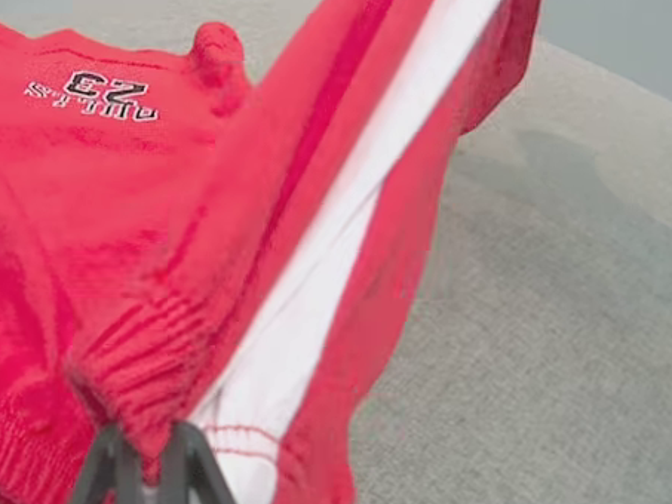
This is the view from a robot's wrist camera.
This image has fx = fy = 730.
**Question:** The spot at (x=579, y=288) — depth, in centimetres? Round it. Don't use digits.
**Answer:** thirty-three centimetres

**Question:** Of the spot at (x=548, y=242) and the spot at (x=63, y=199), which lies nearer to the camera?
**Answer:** the spot at (x=63, y=199)

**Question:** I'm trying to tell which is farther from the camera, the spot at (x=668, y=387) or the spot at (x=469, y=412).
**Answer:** the spot at (x=668, y=387)

